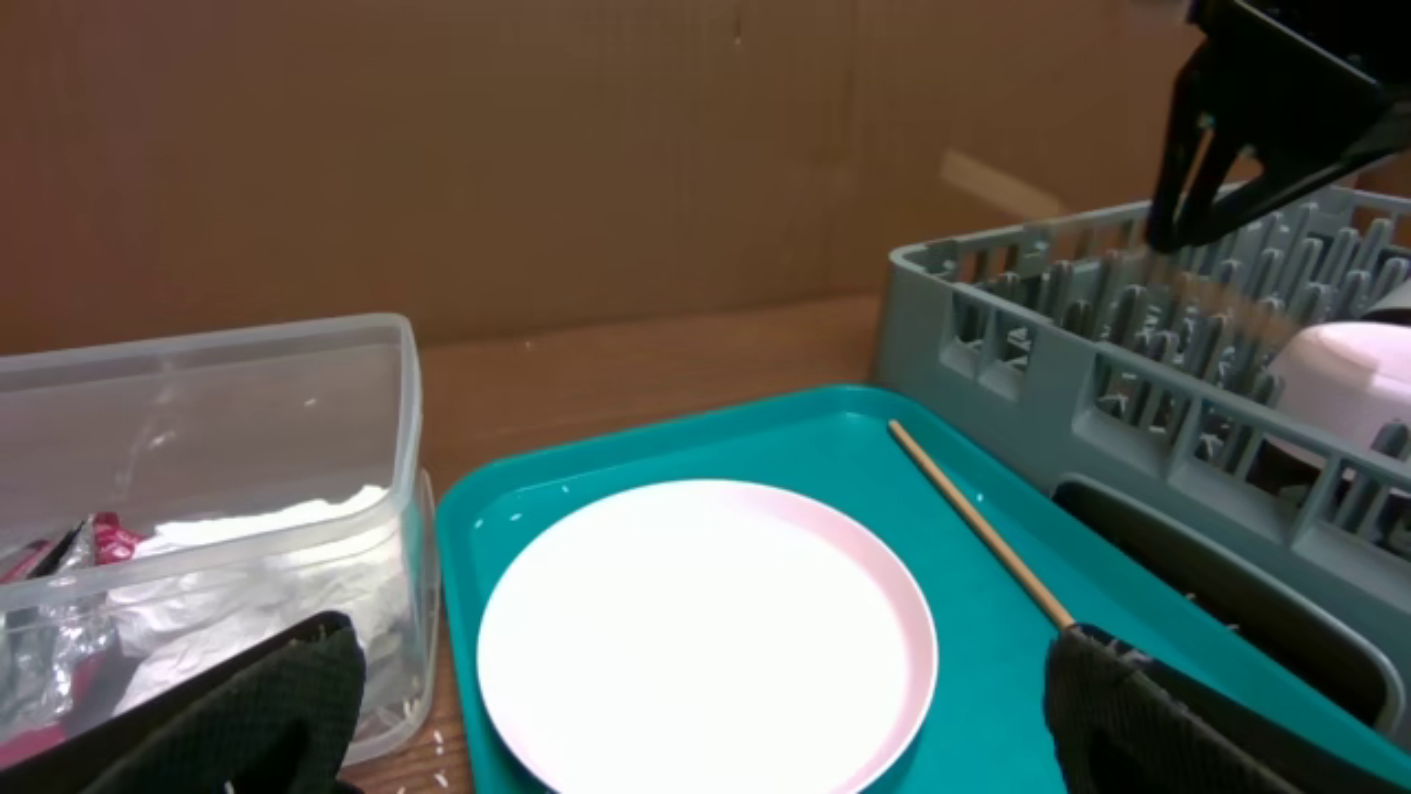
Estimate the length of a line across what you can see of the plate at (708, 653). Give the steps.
Real size ~ 18.4 cm
Edges: (479, 637), (933, 637)
Size in pixels = 933 - 479 = 454 px
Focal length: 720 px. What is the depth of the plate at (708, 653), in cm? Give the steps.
Depth = focal length * real size / size in pixels = 720 * 18.4 / 454 = 29.2 cm
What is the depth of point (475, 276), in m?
0.571
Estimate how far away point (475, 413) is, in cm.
48.9
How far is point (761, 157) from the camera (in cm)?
59.2
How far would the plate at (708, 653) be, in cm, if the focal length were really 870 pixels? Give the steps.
Depth = focal length * real size / size in pixels = 870 * 18.4 / 454 = 35.3 cm
